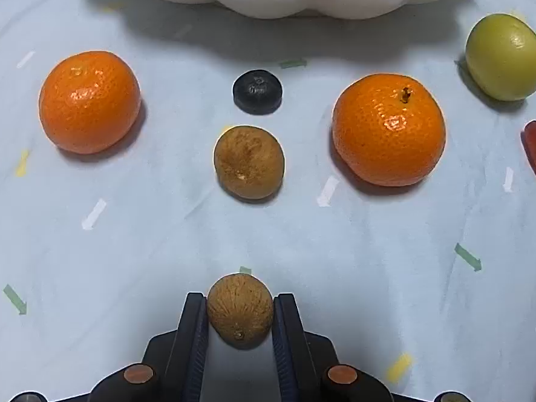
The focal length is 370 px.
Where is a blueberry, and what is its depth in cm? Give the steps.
Pixel: (255, 89)
Edge pixels: (233, 92), (282, 92)
Span in pixels = 282 - 233 = 49 px
Physical span ≈ 2.2 cm
Distance = focal length * physical span / span in pixels = 370 * 2.2 / 49 = 16.6 cm
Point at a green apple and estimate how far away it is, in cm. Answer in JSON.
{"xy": [504, 51], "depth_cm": 13.6}
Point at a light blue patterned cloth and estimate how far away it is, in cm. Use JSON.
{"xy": [13, 264], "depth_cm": 13.6}
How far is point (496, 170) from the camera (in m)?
0.15
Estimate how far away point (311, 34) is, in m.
0.18
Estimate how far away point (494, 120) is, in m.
0.16
